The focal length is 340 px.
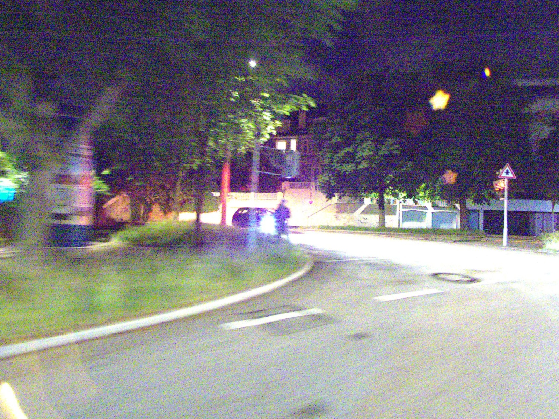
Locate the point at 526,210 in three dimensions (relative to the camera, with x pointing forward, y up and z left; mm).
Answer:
(37889, -130, -27465)

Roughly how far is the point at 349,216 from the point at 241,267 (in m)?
30.9

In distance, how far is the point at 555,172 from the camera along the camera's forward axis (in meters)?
23.4

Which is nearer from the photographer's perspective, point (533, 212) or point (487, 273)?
point (487, 273)

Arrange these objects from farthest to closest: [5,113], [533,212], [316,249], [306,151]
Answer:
[306,151], [533,212], [316,249], [5,113]

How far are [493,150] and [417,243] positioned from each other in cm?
1242

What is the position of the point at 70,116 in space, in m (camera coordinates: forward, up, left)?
(9.70, 2.50, 5.85)

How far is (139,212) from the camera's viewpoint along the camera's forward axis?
42129 mm

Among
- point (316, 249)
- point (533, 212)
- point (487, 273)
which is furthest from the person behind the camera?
point (533, 212)

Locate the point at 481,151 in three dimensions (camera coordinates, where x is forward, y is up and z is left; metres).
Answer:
(23.61, 3.87, -13.96)

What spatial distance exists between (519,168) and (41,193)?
28729 mm

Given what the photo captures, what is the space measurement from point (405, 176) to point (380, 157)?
445cm

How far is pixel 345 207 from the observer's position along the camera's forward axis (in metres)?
37.2

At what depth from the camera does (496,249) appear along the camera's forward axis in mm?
14071

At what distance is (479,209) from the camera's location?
34877mm

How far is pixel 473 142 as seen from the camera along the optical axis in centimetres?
2409

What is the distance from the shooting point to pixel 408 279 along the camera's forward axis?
7.80 metres

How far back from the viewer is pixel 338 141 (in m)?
27.5

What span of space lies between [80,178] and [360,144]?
773 inches

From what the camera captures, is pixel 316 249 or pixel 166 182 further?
pixel 166 182

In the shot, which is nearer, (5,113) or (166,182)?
(5,113)

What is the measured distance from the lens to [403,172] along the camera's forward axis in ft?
81.4

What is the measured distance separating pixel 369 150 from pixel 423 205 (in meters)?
16.1
